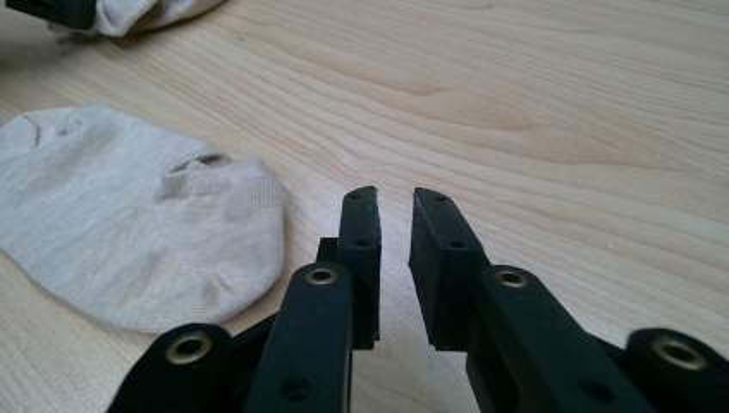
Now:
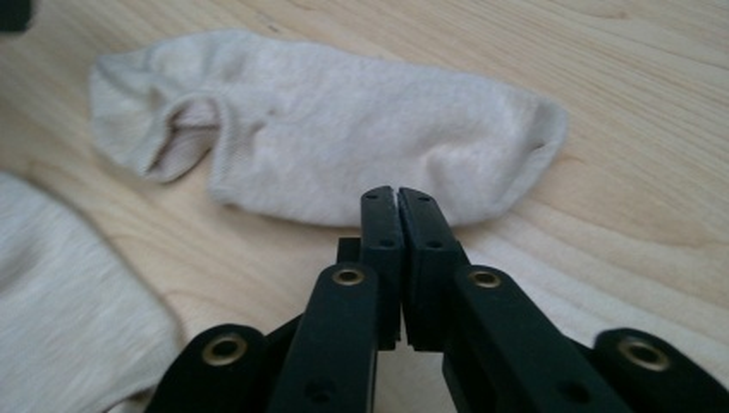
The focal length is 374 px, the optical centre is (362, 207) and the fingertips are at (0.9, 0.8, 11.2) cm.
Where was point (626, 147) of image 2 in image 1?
[483, 79]
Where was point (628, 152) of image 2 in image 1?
[484, 82]
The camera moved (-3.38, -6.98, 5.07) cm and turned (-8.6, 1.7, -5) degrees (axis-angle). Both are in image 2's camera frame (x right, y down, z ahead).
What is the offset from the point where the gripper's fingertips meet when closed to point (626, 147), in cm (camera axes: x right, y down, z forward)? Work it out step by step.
In image 1: (483, 79)
Lens distortion: small
Without the rotation = (483, 79) rotated by (8.6, -1.7, 5) degrees = (492, 26)
Parallax in x = 492 − 626 = -134 px
Pixels from centre = 492 − 362 = 130 px
Depth = (focal length × move right − pixels from centre × move ahead) ÷ parallax = (374 × (-3.38) − 130 × 5.07) ÷ (-134) = (-1264.12 − 659.1) ÷ (-134) = -1923.22 ÷ (-134) = 14.4 cm
Right of the camera = (x − centre x) × depth ÷ focal length = (626 − 362) × 14.4 ÷ 374 = 10.2 cm
Down from the camera = (y − centre y) × depth ÷ focal length = (147 − 207) × 14.4 ÷ 374 = -2.3 cm
Offset = (right, down, depth) − fingertips = (10.2, -2.3, 14.4) − (0.9, 0.8, 11.2) = (9.3, -3.1, 3.2) cm
Would the fingertips close on that exact spot? no
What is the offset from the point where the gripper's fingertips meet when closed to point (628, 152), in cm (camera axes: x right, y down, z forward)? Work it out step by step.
In image 1: (484, 82)
Lens distortion: small
Without the rotation = (484, 82) rotated by (8.6, -1.7, 5) degrees = (492, 29)
Parallax in x = 492 − 628 = -136 px
Pixels from centre = 492 − 362 = 130 px
Depth = (focal length × move right − pixels from centre × move ahead) ÷ parallax = (374 × (-3.38) − 130 × 5.07) ÷ (-136) = (-1264.12 − 659.1) ÷ (-136) = -1923.22 ÷ (-136) = 14.1 cm
Right of the camera = (x − centre x) × depth ÷ focal length = (628 − 362) × 14.1 ÷ 374 = 10.0 cm
Down from the camera = (y − centre y) × depth ÷ focal length = (152 − 207) × 14.1 ÷ 374 = -2.1 cm
Offset = (right, down, depth) − fingertips = (10.0, -2.1, 14.1) − (0.9, 0.8, 11.2) = (9.1, -2.9, 2.9) cm
Would the fingertips close on that exact spot? no
